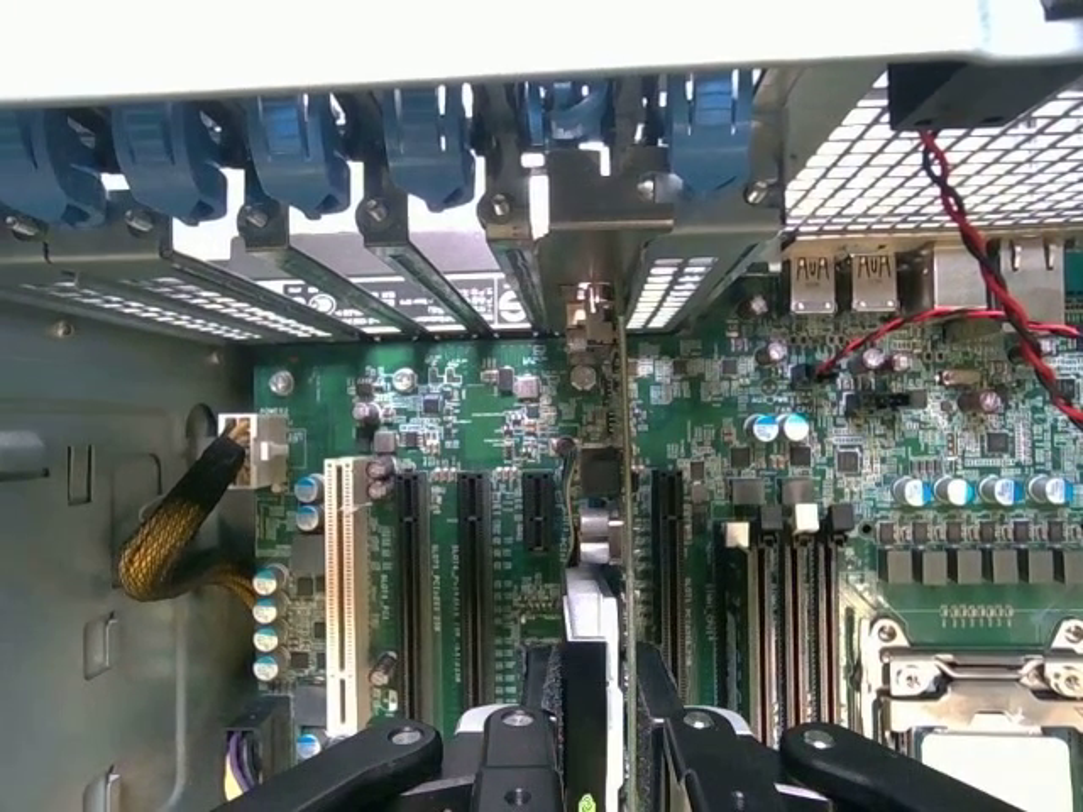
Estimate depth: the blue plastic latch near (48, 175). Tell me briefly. Somewhere near 9.9cm.
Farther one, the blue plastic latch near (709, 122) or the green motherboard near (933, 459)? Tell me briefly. The green motherboard is more distant.
